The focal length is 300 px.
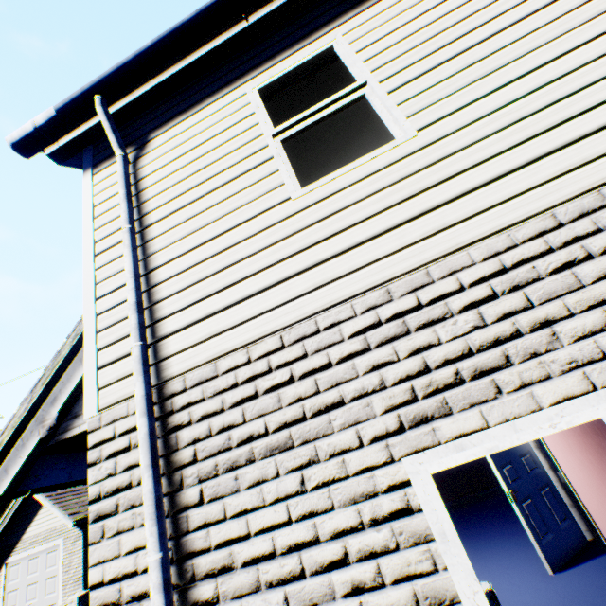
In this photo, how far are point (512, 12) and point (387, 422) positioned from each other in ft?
10.5

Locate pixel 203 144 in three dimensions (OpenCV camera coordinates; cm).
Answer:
(-99, -157, 301)

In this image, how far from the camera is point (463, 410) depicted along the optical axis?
1570mm

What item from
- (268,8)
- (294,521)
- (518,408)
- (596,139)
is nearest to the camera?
(518,408)

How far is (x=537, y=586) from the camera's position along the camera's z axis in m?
4.51

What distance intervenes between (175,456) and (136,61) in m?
3.83

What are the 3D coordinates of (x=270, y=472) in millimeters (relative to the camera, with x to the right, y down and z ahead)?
(-190, 991, 1767)

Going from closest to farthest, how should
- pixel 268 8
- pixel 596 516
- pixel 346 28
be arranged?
pixel 346 28 < pixel 268 8 < pixel 596 516

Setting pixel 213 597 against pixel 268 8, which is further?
pixel 268 8

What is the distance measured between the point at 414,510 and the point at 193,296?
6.52 ft

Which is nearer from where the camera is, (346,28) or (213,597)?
(213,597)

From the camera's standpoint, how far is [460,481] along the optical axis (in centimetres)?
948

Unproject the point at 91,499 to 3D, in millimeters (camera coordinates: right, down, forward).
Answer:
(-1450, 1346, 2076)

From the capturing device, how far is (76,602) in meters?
9.57

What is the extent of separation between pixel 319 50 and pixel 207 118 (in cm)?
127

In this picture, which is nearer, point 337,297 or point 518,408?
point 518,408

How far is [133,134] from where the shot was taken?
3471mm

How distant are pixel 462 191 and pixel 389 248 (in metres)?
0.59

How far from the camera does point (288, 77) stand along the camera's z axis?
3.00 metres

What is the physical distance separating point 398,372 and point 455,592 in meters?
0.98

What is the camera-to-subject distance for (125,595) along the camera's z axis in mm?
1793

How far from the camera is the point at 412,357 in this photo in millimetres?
1734

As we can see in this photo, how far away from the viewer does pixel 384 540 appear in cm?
149
